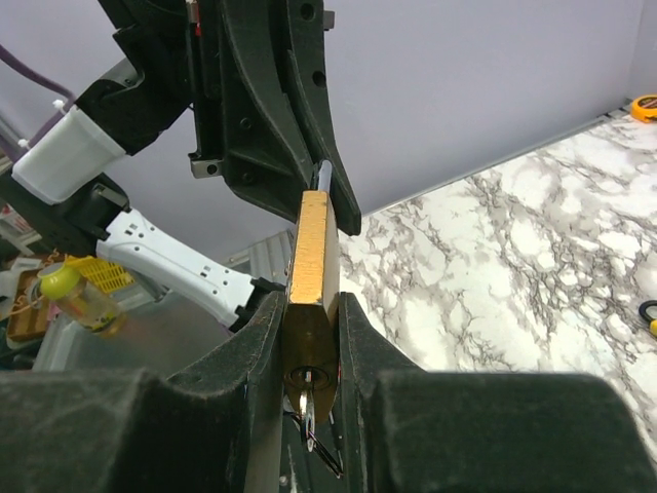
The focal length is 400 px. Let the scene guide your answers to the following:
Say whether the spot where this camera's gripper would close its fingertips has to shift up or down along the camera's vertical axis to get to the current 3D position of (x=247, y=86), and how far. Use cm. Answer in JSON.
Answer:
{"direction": "up", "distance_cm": 9.5}

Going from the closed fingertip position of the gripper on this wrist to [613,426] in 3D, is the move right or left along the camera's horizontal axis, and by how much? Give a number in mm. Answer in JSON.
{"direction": "right", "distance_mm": 28}

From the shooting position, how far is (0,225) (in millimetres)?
2011

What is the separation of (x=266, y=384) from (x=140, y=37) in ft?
0.901

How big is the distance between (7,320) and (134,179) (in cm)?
186.9

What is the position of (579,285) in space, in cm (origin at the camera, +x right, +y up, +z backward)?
(34.7, -5.1, -55.9)

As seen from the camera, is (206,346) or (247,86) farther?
(206,346)

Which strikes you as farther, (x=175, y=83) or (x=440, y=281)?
(x=440, y=281)

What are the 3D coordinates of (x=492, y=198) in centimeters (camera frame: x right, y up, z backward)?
(29.0, 9.0, -72.5)

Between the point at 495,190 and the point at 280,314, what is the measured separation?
70.6 cm

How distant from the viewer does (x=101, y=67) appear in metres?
0.581

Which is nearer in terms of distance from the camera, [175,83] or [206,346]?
[175,83]

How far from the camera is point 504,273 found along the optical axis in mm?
612

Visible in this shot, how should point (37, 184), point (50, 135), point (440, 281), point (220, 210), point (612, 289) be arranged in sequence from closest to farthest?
point (50, 135), point (37, 184), point (612, 289), point (440, 281), point (220, 210)

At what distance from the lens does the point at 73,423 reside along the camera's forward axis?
1.25 inches

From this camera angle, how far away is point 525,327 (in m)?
0.544

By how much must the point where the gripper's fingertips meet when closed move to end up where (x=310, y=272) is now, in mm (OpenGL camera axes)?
(1, 13, 40)

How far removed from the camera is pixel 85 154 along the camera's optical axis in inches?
14.36

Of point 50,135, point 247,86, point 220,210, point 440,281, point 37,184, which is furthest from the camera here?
point 220,210

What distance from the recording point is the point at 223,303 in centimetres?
52.1

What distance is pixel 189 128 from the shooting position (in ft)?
2.189

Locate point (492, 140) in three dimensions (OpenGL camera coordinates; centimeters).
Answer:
(32.4, 21.9, -80.8)

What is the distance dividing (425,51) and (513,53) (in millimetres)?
169

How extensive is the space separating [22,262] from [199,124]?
2381mm

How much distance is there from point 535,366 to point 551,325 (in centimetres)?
6.5

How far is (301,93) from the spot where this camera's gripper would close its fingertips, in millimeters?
106

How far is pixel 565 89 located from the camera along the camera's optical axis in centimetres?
77.1
